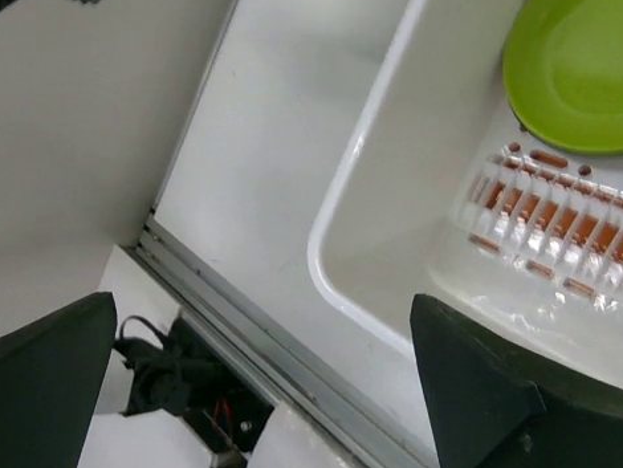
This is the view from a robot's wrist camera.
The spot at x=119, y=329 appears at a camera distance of 78 cm.
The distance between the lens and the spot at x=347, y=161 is 37 cm.
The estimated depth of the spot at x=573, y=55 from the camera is 40 cm.
